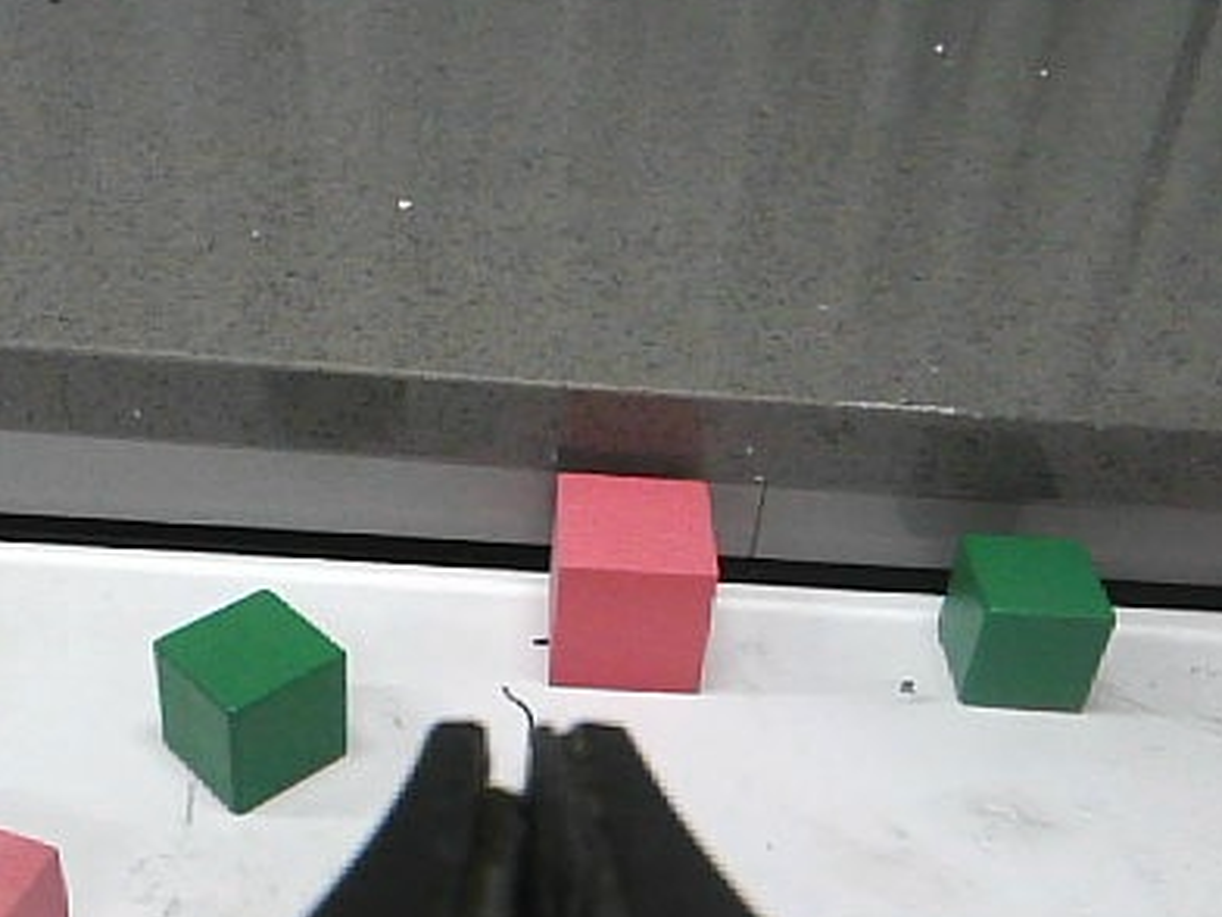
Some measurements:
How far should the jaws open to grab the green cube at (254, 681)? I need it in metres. 0.070 m or so.
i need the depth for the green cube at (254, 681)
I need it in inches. Somewhere near 20.2 in.
